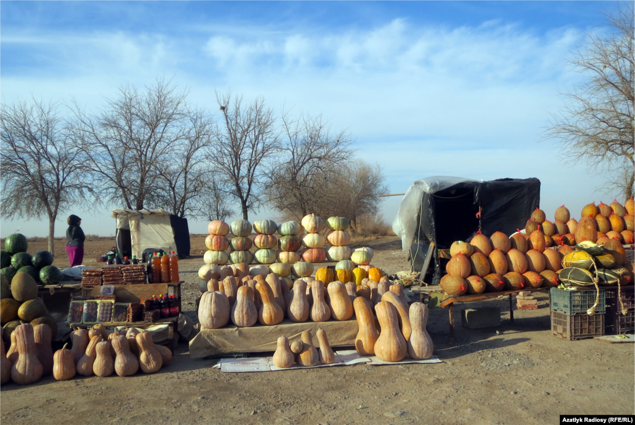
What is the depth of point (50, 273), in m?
7.12
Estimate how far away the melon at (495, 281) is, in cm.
707.0
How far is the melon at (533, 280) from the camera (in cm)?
718.8
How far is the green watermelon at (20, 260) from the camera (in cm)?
724.6
